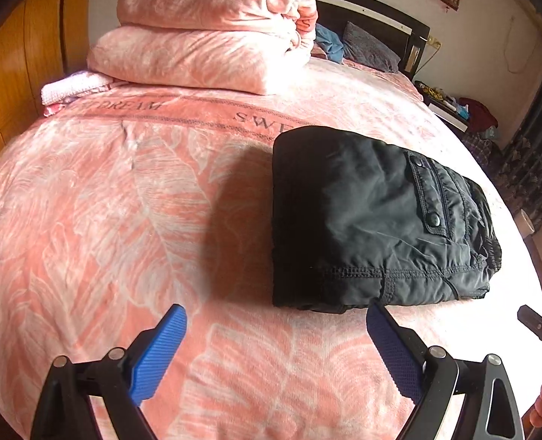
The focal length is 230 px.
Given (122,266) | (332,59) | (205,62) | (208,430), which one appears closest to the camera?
(208,430)

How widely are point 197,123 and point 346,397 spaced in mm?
451

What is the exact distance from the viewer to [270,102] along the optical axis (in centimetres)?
48.5

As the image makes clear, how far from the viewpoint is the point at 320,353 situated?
7.12 inches

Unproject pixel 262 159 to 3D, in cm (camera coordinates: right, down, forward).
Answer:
(-1.3, -9.0, 33.4)

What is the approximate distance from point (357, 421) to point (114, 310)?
0.254m

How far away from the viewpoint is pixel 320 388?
0.161 m

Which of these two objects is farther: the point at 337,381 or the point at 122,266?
the point at 122,266

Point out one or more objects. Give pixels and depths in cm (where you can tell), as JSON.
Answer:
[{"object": "folded pink quilt", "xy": [209, 35]}, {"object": "pink bedspread", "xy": [107, 216], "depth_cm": 23.2}, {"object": "wooden wardrobe", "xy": [9, 76]}, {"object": "cluttered nightstand", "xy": [446, 106], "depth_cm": 122.4}, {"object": "headboard", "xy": [371, 16]}, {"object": "small pink cloth", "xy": [73, 88]}]

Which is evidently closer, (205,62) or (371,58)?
(205,62)

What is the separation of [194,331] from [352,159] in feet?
0.772

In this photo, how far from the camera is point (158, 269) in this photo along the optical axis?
8.13 inches

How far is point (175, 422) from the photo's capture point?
4.85 inches

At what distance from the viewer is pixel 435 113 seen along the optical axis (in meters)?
1.251

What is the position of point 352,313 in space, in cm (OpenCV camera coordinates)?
(8.3, 9.5, 21.1)

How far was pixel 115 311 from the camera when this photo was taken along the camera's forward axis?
0.561 feet

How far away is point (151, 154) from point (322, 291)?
31.0cm

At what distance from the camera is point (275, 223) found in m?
0.214
